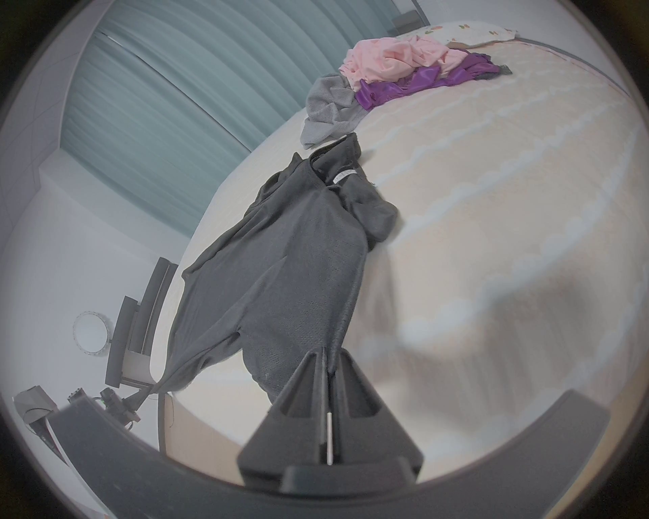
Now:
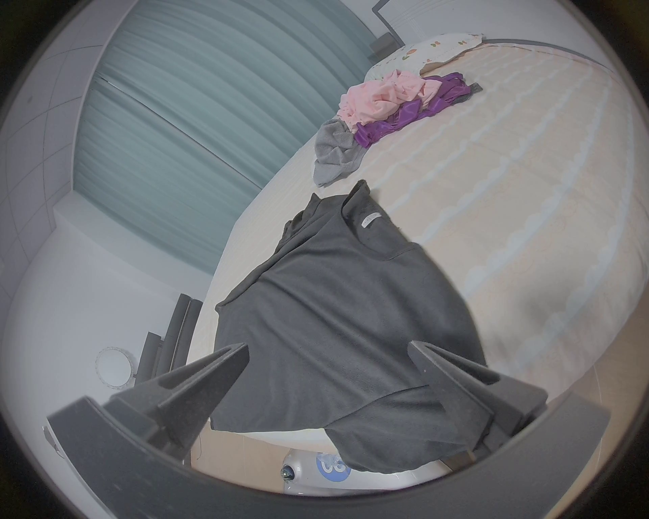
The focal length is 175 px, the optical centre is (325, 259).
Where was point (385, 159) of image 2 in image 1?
[388, 122]
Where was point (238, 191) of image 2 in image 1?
[228, 154]
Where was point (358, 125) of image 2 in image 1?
[362, 82]
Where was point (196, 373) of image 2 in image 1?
on the gripper
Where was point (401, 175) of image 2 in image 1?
[404, 138]
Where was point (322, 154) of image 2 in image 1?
[314, 110]
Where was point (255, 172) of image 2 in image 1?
[248, 135]
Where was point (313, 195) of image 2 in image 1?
[295, 154]
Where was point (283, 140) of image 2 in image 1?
[282, 103]
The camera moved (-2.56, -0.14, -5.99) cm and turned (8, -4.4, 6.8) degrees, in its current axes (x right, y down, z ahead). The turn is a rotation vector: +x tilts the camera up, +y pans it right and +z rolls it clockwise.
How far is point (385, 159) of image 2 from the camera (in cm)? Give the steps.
Match in image 1: (388, 122)
Lens distortion: too large to triangulate
Depth ≈ 31.1 cm
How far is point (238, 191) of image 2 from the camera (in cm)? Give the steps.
Match in image 1: (228, 154)
Lens distortion: too large to triangulate
Depth ≈ 159.2 cm
